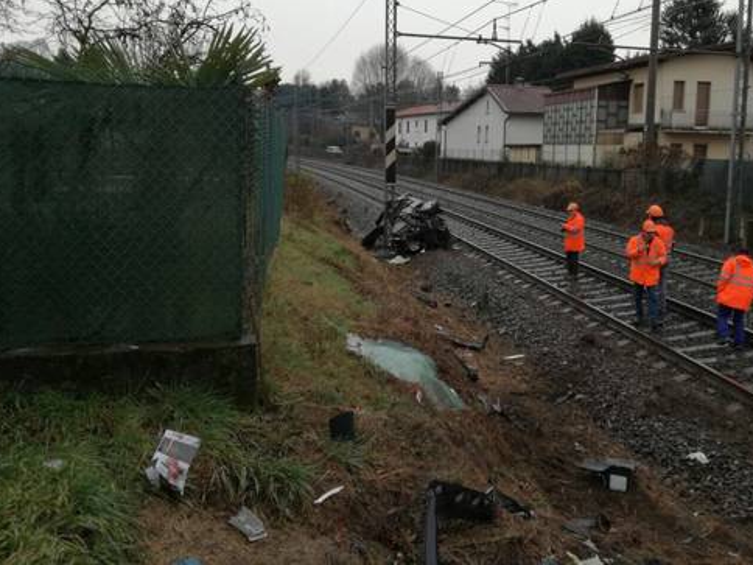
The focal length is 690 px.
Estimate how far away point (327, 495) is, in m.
3.80
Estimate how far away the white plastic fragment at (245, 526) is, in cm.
341.8
